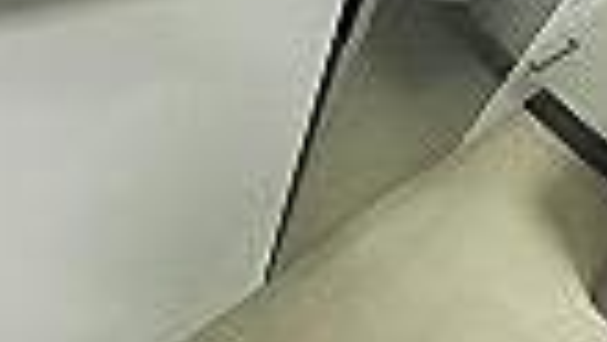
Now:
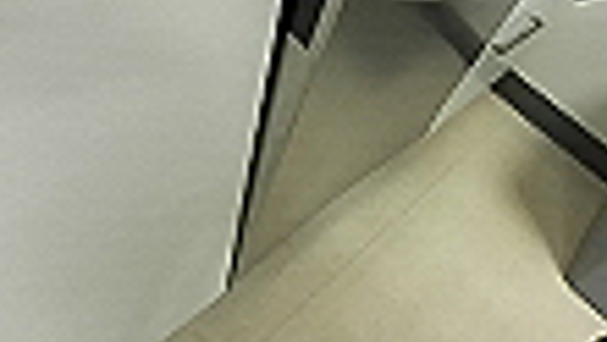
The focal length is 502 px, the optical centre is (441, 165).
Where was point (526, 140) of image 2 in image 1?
[558, 159]
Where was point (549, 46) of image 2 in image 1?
[583, 67]
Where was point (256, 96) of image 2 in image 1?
[309, 101]
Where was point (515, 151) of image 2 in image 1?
[547, 169]
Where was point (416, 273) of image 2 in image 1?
[443, 281]
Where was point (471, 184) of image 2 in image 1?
[501, 198]
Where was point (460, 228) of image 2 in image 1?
[488, 241]
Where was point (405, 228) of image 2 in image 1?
[434, 237]
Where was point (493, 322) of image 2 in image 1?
[516, 335]
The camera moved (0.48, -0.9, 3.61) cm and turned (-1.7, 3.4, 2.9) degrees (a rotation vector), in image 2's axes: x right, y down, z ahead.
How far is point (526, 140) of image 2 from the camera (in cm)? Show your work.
In image 1: (558, 159)
Lens distortion: small
Without the rotation = (558, 159) rotated by (1.7, -3.4, -2.9) degrees = (526, 139)
Disparity in y = 139 - 140 = -1 px, too small to triangulate
Estimated depth ≈ 166.1 cm
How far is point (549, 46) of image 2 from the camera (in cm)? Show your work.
In image 1: (583, 67)
Lens distortion: small
Without the rotation = (583, 67) rotated by (1.7, -3.4, -2.9) degrees = (547, 47)
Disparity in x = 547 - 549 = -2 px, too small to triangulate
Estimated depth ≈ 155.1 cm
